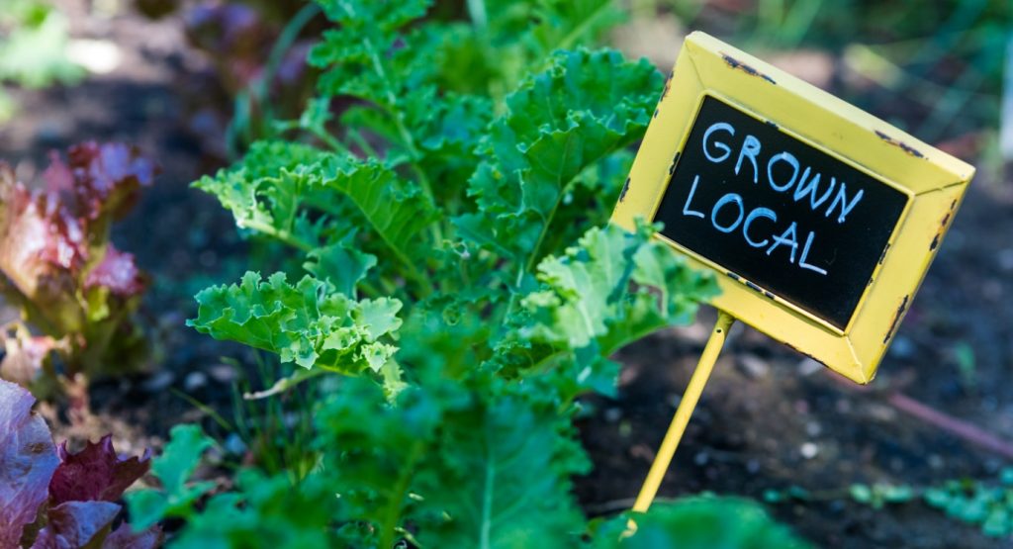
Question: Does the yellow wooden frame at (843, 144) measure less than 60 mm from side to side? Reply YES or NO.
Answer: NO

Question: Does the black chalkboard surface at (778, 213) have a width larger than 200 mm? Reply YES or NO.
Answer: NO

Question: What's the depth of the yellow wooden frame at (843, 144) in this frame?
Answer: 587 mm

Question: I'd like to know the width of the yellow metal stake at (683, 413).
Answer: 6 mm

